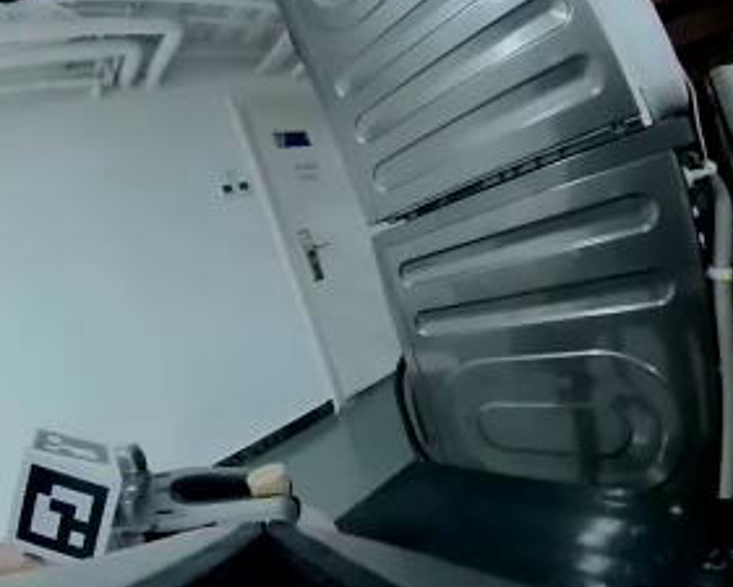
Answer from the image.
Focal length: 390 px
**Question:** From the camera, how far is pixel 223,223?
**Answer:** about 210 centimeters

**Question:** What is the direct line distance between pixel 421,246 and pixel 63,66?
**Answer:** about 210 centimeters

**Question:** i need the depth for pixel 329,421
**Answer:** about 235 centimeters

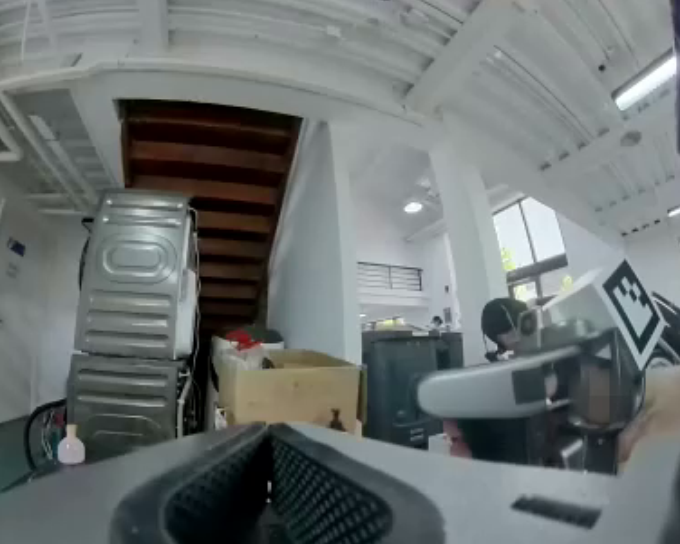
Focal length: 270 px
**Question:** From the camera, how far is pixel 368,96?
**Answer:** about 165 centimeters

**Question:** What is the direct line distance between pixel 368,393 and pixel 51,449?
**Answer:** about 207 centimeters

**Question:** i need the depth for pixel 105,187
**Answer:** about 219 centimeters

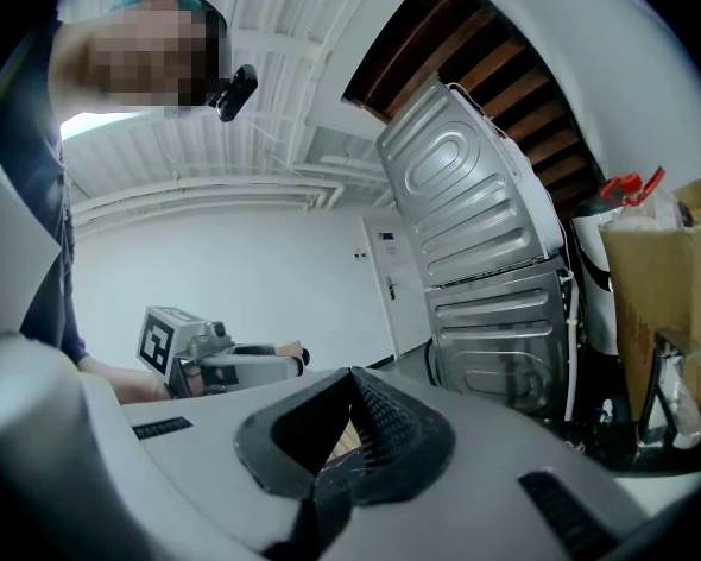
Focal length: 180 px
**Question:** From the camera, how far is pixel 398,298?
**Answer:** about 253 centimeters

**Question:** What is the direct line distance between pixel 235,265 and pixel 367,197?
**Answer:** about 213 centimeters

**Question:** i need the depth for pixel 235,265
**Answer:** about 171 centimeters

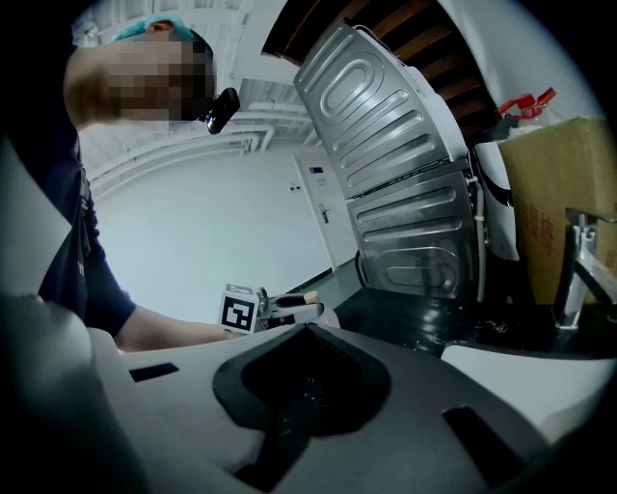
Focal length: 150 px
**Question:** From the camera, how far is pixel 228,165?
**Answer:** about 169 centimeters

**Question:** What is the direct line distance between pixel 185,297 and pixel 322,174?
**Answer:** about 282 centimeters

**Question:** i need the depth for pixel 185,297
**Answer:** about 140 centimeters

